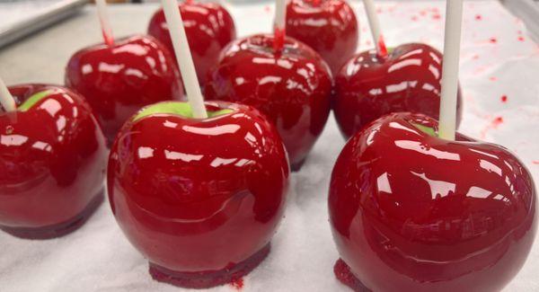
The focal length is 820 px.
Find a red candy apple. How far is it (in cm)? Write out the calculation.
Pixel: (199, 190)
Edges: (176, 101), (221, 283)
Size in the image = √((221 - 176)² + (283 - 101)²) = 187 px
Actual size ≈ 8.0 cm
Distance = focal length × actual size / size in the image = 820 × 8.0 / 187 = 35.1 cm
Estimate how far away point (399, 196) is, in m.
0.32
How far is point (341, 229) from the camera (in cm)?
34.7
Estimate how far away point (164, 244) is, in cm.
35.4
